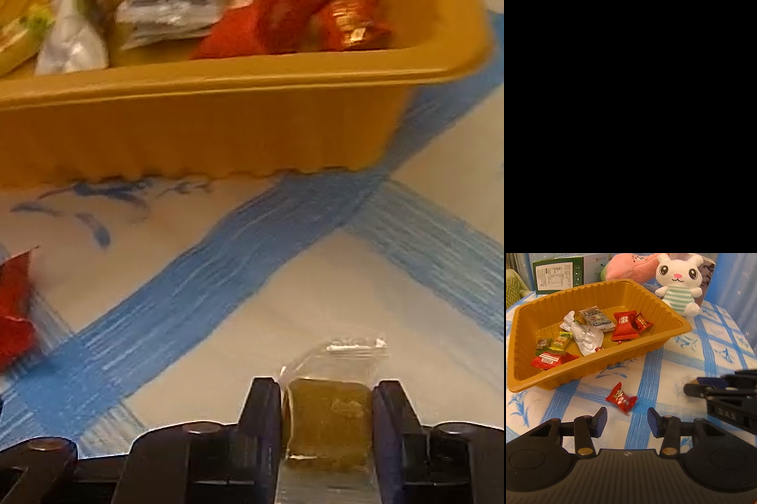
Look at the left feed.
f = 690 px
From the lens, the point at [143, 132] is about 21.3 centimeters away.
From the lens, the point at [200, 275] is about 21.8 centimeters away.
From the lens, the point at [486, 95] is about 24.8 centimeters away.
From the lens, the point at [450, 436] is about 9.4 centimeters away.
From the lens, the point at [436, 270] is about 20.4 centimeters away.
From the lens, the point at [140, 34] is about 27.8 centimeters away.
